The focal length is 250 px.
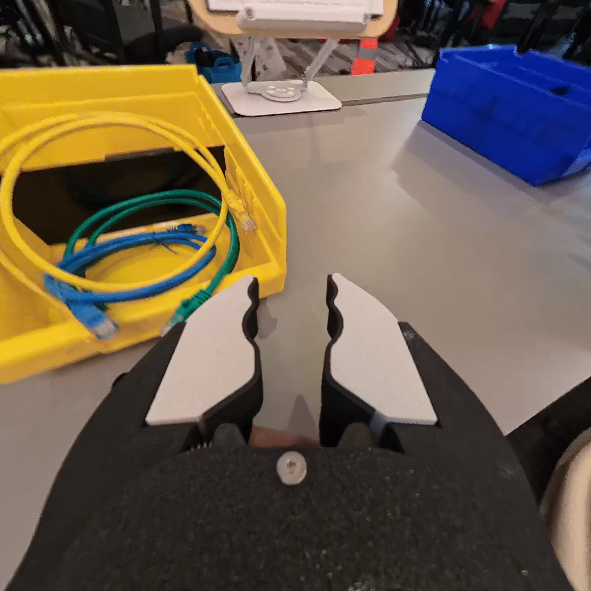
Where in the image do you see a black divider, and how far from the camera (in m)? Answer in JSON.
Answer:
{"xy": [96, 192], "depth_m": 0.232}

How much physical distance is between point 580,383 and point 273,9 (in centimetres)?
57.2

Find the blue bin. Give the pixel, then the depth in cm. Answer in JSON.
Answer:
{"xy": [511, 115], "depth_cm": 37.8}

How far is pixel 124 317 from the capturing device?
0.165m

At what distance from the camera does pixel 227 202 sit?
0.214m

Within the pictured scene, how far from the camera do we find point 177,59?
8.285ft

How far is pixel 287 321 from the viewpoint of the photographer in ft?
0.751

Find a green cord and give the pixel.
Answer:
(233, 243)

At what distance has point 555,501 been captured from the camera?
20.6cm

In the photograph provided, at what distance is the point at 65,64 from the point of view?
5.573 ft

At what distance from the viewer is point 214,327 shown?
0.090 meters

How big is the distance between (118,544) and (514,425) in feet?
0.839

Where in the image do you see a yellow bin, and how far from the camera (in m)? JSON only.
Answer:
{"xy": [255, 179], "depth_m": 0.191}

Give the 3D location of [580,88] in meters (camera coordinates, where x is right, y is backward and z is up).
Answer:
(0.500, -0.435, 0.363)

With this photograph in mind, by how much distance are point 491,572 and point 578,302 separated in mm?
354

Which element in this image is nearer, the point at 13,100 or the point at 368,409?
the point at 368,409

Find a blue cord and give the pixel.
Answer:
(134, 243)

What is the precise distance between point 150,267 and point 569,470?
42.3 centimetres

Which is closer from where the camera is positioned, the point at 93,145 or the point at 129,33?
the point at 93,145

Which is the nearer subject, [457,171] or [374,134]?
[457,171]

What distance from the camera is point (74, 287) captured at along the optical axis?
183 millimetres

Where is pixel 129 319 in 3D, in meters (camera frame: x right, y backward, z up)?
(-0.111, -0.166, -0.016)

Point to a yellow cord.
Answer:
(96,128)
